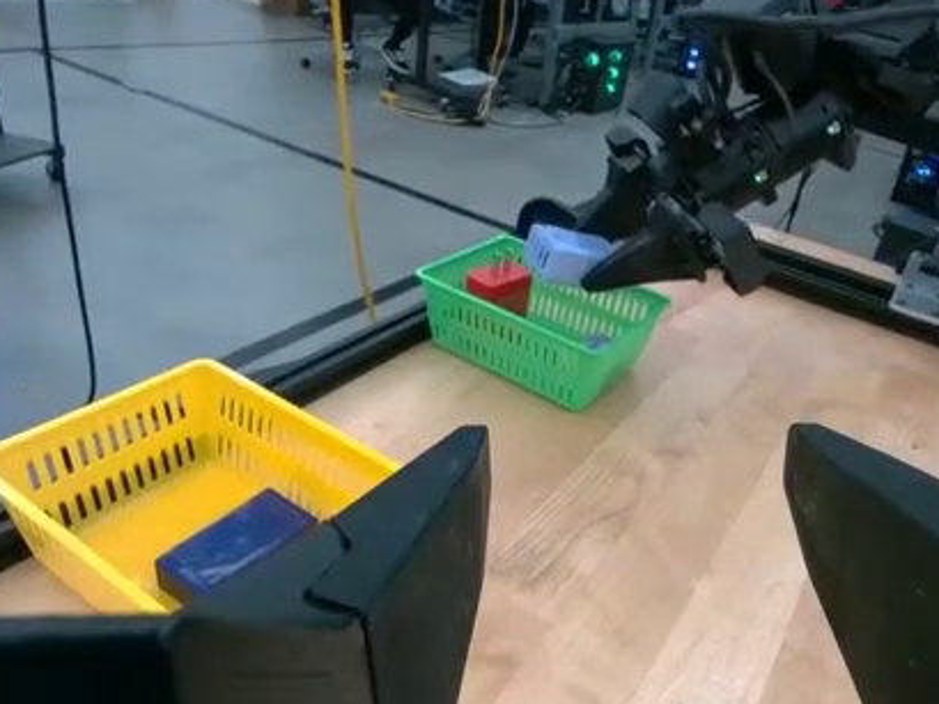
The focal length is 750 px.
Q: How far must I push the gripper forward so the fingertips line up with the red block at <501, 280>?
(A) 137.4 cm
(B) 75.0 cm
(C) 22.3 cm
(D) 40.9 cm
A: D
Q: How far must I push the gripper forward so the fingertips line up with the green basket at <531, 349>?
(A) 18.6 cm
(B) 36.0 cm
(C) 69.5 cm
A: B
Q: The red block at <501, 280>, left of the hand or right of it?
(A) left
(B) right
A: A
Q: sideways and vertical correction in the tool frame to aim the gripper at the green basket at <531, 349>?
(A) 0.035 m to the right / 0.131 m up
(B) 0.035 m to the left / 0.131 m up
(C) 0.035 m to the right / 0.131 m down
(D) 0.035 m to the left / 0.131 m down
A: D
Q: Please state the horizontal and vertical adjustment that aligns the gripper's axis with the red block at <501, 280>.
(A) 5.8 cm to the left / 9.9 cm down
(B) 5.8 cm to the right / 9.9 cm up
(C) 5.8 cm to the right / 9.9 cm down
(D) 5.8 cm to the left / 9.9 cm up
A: A
